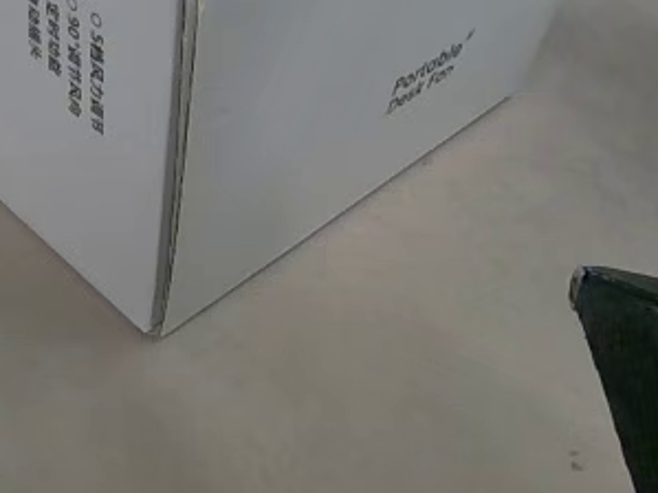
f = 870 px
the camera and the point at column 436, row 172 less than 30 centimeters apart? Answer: yes
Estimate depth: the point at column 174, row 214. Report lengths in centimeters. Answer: The camera is separated from the point at column 174, row 214 by 15.2 centimeters.
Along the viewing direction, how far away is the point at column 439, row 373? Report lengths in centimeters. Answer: Seen from the camera, the point at column 439, row 373 lies at a depth of 18.3 centimeters.
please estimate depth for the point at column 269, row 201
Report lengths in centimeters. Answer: The z-distance from the camera to the point at column 269, row 201 is 17.5 centimeters.
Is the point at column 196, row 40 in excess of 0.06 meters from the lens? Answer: yes
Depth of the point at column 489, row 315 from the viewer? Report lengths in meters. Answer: The point at column 489, row 315 lies at roughly 0.199 meters from the camera.
